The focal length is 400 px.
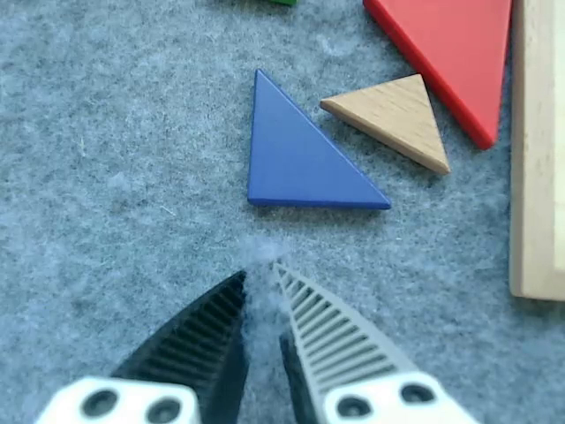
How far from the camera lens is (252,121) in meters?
0.13

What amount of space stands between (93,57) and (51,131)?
0.03 m

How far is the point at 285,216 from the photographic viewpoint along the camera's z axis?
0.13 meters

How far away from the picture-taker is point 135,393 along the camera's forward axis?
0.07 m

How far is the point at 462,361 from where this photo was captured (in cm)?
12.5

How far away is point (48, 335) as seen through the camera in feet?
0.43

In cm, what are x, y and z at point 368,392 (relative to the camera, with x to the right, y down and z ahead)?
(1.6, 3.3, 7.5)

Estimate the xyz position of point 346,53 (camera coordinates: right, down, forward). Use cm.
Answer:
(2.2, -5.5, 13.8)

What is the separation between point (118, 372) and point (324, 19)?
125mm

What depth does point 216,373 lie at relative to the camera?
8.7 cm

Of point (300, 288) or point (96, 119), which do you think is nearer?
point (300, 288)

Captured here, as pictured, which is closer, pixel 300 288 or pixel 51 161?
pixel 300 288

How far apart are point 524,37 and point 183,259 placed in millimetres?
131

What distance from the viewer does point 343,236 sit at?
131 millimetres

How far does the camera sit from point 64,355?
13.1cm

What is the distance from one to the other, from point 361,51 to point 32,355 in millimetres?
150

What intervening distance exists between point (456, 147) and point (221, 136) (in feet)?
0.26

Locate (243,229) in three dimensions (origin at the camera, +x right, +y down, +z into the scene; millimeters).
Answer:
(-13, 5, 133)

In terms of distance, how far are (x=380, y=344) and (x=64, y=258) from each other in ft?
0.35

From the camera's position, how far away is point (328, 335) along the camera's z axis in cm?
9.7
